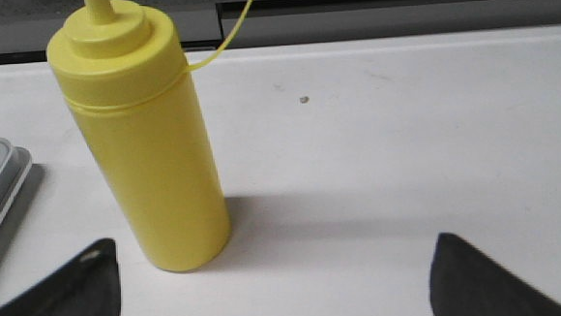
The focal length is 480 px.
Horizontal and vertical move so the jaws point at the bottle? 0.072 m to the left; 0.028 m up
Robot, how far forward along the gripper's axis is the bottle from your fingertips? 0.109 m
